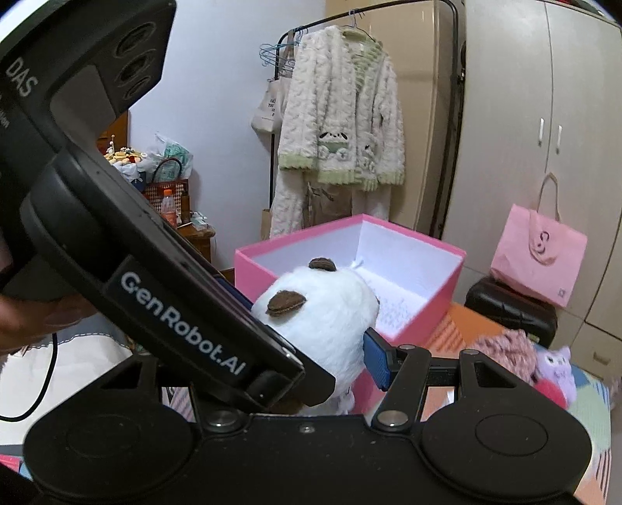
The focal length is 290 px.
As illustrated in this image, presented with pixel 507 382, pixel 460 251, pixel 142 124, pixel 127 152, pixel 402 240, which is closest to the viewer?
pixel 507 382

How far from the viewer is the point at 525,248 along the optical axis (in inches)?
29.81

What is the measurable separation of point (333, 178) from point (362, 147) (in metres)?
0.190

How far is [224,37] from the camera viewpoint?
1.081 m

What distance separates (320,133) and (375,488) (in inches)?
41.63

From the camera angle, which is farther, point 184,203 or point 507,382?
point 184,203

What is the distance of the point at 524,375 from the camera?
284 mm

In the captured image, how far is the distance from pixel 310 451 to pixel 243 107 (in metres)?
1.618

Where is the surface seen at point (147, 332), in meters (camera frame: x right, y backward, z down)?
(-0.034, -0.055, 0.013)

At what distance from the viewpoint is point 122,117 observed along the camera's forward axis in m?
0.975

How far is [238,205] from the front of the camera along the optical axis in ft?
5.203

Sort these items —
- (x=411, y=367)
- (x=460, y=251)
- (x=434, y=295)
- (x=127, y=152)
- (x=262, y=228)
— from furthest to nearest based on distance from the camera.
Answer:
(x=262, y=228), (x=127, y=152), (x=460, y=251), (x=434, y=295), (x=411, y=367)

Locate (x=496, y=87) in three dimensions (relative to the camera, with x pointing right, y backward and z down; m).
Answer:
(0.699, -0.734, -0.671)

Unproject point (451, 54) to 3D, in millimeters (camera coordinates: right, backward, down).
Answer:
(689, -954, -1023)

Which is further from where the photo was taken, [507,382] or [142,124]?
[142,124]

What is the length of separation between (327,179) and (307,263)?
2.145 ft

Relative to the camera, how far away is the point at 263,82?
4.371 ft

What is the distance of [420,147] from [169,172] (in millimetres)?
1124

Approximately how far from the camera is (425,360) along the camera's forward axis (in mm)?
88

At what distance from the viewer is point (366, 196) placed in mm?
1278

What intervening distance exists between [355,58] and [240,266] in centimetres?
102.2

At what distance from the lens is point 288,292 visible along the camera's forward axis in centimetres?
13.9
